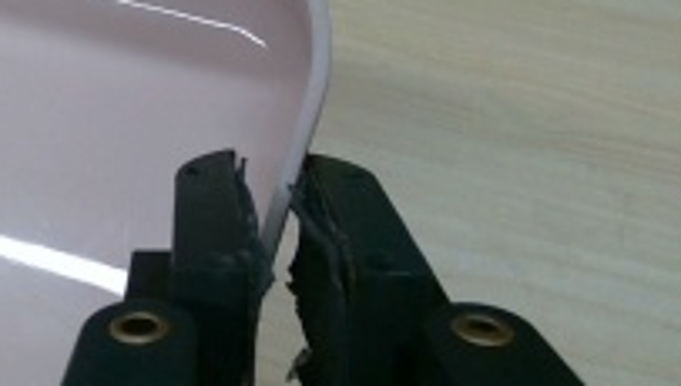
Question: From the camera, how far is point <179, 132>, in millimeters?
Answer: about 162 millimeters

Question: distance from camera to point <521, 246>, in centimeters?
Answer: about 26.8 centimeters

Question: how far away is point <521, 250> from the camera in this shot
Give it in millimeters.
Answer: about 267 millimeters

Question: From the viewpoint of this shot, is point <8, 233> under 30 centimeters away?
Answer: yes

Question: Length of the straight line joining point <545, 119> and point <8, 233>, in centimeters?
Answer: about 20.0 centimeters

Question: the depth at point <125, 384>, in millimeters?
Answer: about 63 millimeters

